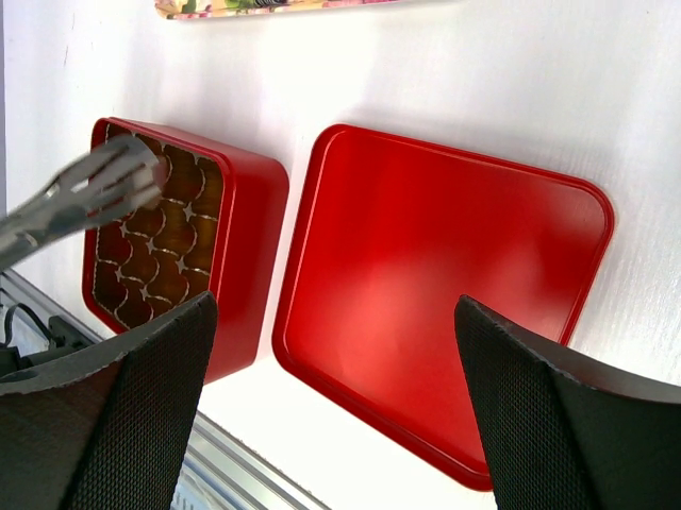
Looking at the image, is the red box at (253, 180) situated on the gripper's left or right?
Left.
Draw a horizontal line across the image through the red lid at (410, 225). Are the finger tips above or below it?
Below.
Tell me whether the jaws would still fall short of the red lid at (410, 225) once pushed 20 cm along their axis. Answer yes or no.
No.
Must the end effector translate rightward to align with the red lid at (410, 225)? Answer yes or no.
Yes.
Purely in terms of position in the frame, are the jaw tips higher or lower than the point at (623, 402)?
Higher.
